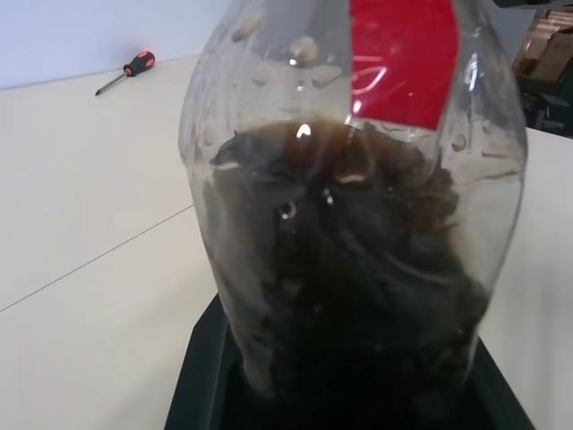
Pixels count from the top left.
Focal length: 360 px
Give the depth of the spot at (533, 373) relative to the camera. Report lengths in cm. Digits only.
21.3
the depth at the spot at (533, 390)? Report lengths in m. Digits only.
0.205
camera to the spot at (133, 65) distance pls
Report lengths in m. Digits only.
0.598
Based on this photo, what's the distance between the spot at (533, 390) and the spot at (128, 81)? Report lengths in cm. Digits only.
65.1
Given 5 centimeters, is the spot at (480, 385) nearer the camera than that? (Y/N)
N
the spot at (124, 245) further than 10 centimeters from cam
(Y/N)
Y
